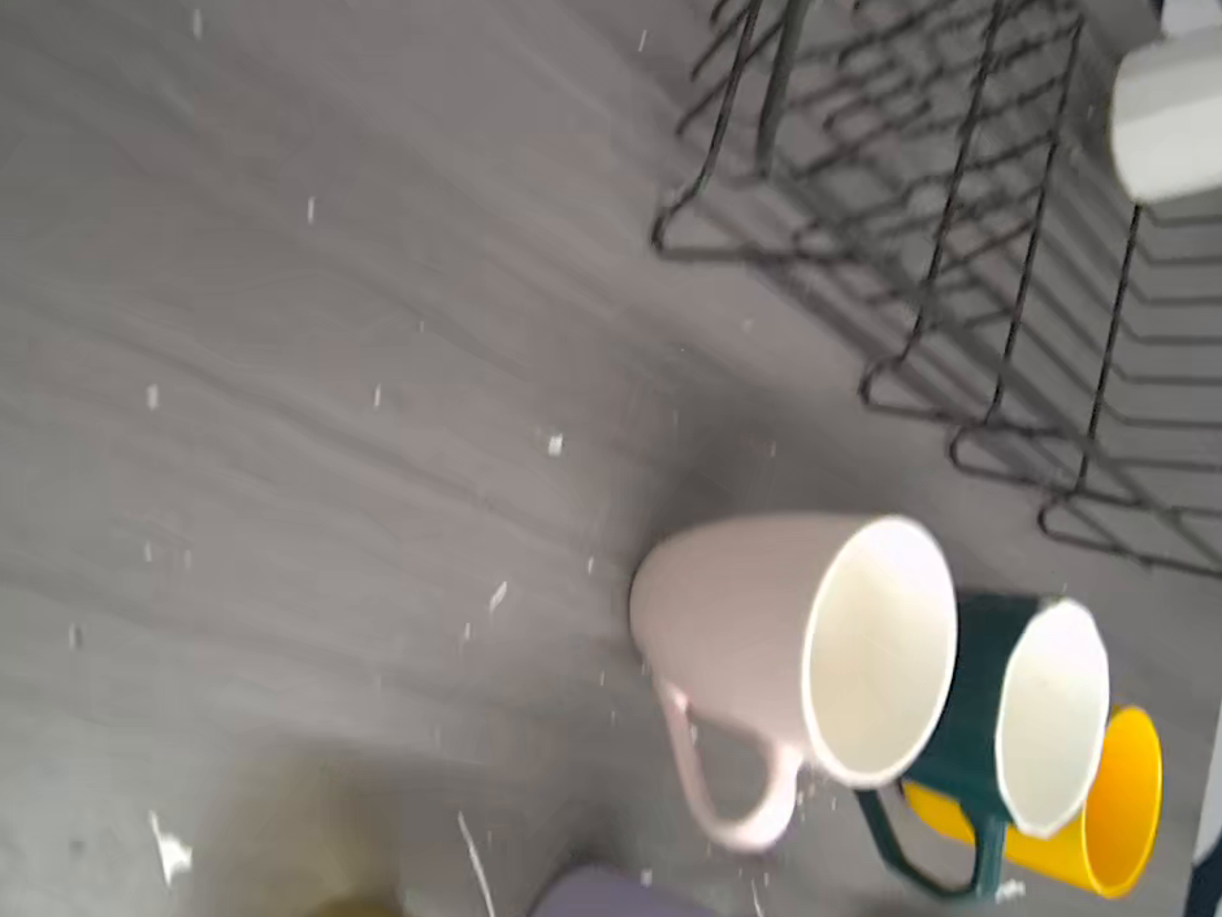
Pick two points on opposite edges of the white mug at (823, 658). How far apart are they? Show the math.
Actual size ≈ 11.0 cm
Opposite edges: (664, 709), (957, 617)
Size in the image = √((957 - 664)² + (709 - 617)²) = 307 px
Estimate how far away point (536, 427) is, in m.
0.327
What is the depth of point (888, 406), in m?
0.447
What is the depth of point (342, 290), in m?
0.282
